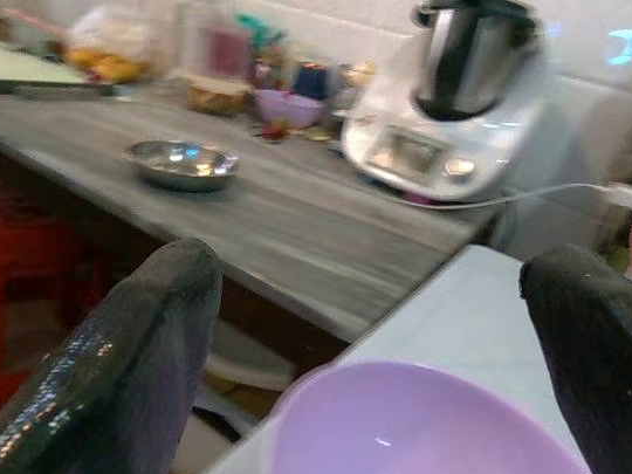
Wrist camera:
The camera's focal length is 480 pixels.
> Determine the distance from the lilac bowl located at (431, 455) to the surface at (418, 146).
650 millimetres
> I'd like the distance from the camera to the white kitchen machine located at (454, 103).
814 millimetres
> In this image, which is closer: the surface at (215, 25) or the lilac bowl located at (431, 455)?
the lilac bowl located at (431, 455)
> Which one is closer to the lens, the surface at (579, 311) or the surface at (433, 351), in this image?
the surface at (579, 311)
